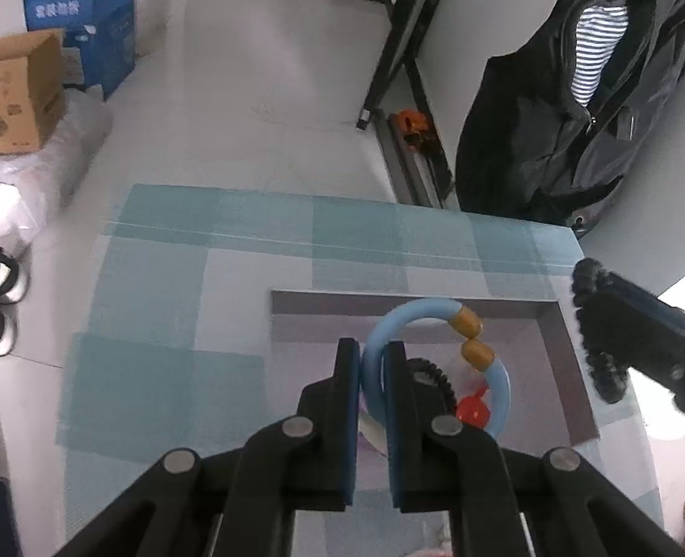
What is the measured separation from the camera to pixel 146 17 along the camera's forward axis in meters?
0.91

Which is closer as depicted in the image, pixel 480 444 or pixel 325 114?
pixel 480 444

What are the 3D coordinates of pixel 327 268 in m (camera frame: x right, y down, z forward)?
(-0.010, -0.007, 0.264)

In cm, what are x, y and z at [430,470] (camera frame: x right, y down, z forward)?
(1.6, 3.7, 6.5)

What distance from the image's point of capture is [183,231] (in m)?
0.25

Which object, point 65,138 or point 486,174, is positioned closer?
point 486,174

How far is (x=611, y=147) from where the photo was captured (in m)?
0.33

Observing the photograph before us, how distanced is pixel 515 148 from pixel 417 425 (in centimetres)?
42.2

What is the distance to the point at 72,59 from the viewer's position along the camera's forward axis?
27.87 inches

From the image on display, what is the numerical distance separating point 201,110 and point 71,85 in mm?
423

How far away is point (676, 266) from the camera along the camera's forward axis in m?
0.31

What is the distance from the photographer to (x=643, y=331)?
87 mm

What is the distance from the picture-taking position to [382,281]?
0.884 ft

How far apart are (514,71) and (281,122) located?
2.366ft

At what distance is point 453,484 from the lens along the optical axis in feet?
0.20

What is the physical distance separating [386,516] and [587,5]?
43.7cm

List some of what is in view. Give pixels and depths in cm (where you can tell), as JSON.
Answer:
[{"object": "grey open box", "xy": [564, 352], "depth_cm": 20.5}, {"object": "black coil", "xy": [432, 373]}, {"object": "teal checked tablecloth", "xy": [169, 333], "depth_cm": 20.9}]

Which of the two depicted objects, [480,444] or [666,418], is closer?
[480,444]
